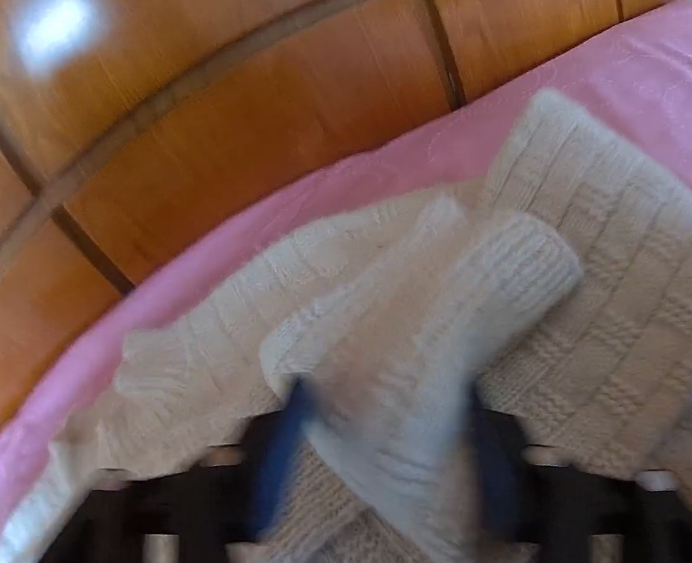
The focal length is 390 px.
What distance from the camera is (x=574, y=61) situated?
276 millimetres

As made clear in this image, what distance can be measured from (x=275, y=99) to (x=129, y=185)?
13.9 centimetres

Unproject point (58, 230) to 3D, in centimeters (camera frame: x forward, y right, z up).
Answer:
(26.7, -24.7, 4.4)

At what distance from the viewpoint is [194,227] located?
32.4cm

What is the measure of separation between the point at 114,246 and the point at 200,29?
19.2 cm

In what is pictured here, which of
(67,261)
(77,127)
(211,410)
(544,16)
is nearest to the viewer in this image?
(211,410)

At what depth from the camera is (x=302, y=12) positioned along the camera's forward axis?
10.48 inches

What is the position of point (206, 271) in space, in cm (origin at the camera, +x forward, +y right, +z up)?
(26.2, -9.8, 0.7)

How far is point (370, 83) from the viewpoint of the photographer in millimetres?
323

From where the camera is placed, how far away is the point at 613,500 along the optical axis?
56 mm

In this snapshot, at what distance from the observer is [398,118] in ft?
1.154

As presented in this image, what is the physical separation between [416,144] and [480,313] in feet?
0.607

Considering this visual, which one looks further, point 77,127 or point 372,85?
point 372,85

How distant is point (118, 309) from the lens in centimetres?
28.3

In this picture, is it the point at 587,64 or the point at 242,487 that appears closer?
the point at 242,487

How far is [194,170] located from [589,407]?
31.3 centimetres

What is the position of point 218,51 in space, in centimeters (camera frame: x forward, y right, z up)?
(25.9, -10.4, 17.8)

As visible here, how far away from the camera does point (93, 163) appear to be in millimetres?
258

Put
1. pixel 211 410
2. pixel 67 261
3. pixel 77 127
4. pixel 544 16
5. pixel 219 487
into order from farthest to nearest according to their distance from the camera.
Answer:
1. pixel 544 16
2. pixel 67 261
3. pixel 77 127
4. pixel 211 410
5. pixel 219 487

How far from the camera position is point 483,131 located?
0.781 ft

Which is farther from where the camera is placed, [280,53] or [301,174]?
[301,174]

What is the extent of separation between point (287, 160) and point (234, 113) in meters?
0.065

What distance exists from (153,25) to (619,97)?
35.0cm
